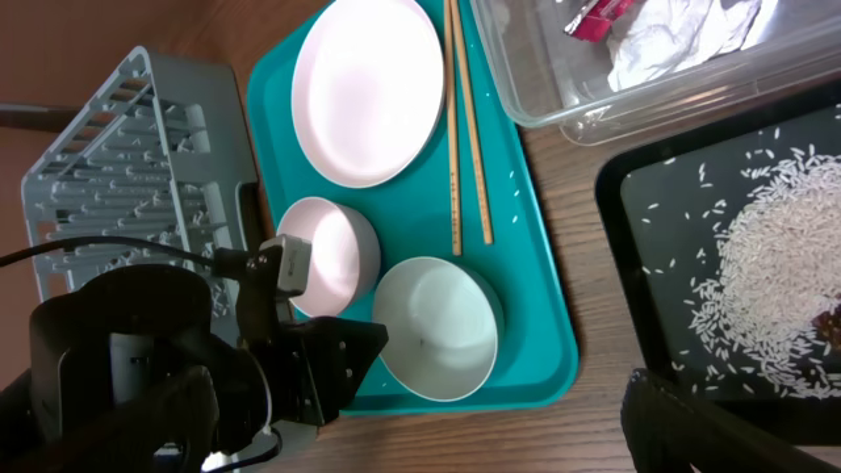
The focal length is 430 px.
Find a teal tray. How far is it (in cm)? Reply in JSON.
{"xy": [404, 205], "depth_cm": 41.0}
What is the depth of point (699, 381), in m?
0.288
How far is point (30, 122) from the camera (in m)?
0.855
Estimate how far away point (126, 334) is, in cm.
18.6
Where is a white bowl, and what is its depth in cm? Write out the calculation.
Pixel: (436, 302)
Endpoints: (424, 397), (446, 262)
Size in the image = sqrt((446 - 424)^2 + (397 - 262)^2) = 137 px
Physical size: about 11.5 cm
Distance from the camera = focal length * physical size / size in the image = 430 * 11.5 / 137 = 36.1 cm
